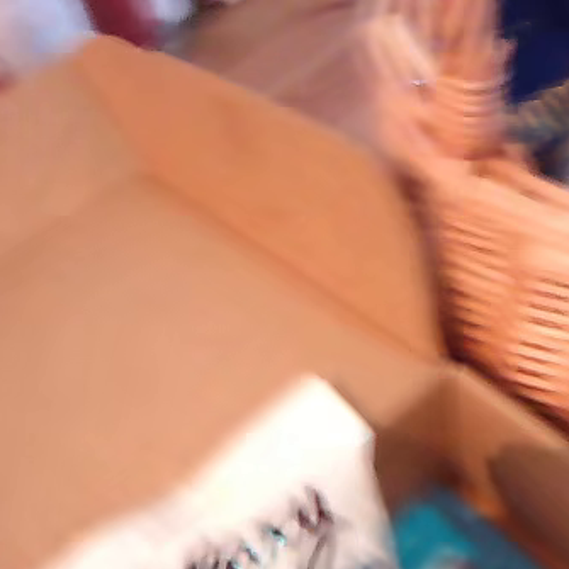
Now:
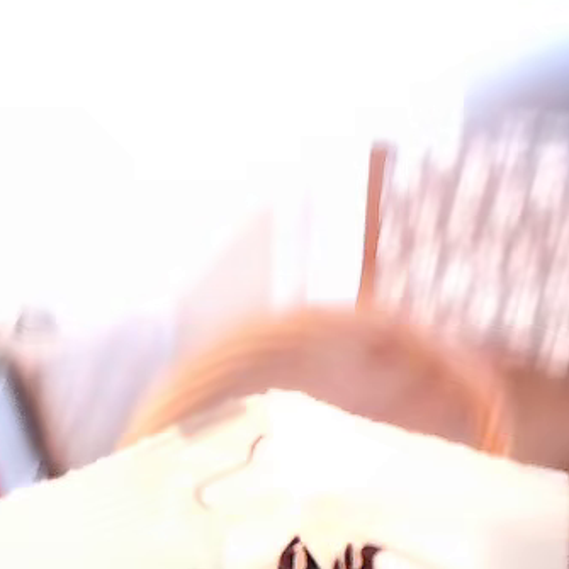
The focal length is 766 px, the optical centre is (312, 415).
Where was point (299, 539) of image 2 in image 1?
moved
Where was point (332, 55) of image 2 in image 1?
out of view
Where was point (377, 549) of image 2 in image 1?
moved
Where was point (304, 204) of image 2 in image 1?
out of view
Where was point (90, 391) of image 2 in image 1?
out of view
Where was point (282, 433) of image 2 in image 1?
moved
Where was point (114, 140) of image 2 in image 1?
out of view
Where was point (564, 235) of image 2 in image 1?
out of view
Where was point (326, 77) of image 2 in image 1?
out of view
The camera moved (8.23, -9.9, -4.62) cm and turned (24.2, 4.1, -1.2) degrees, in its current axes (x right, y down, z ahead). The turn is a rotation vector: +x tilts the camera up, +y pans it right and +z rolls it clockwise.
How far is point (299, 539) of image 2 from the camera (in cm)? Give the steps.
In image 1: it moved, so can't triangulate
Depth ≈ 11.8 cm
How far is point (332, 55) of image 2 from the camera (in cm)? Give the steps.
In image 1: out of view, so can't triangulate
Depth ≈ 79.1 cm
